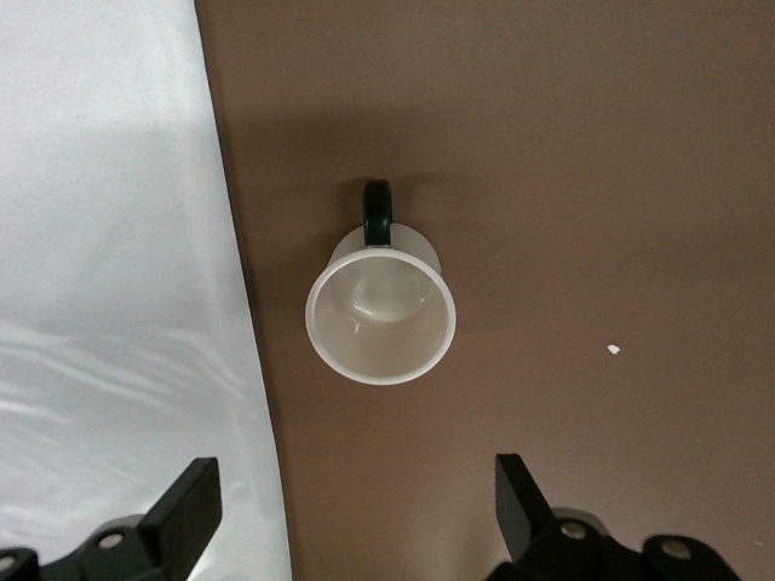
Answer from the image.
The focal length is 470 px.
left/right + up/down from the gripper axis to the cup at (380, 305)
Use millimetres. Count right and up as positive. (5, 23)
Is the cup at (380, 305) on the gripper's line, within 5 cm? yes
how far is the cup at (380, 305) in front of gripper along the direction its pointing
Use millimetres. 229
